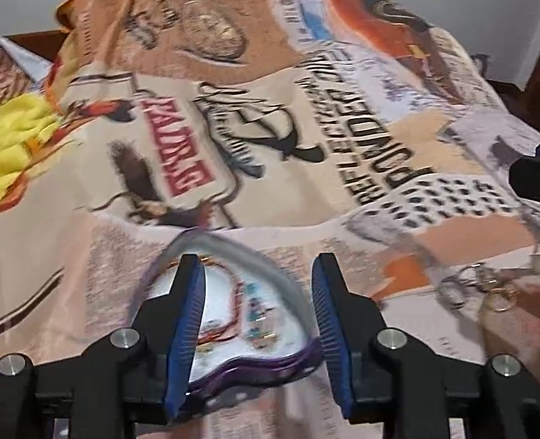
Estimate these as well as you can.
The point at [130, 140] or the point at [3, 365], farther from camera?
point at [130, 140]

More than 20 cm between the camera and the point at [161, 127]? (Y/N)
Y

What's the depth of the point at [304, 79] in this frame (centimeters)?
42.6

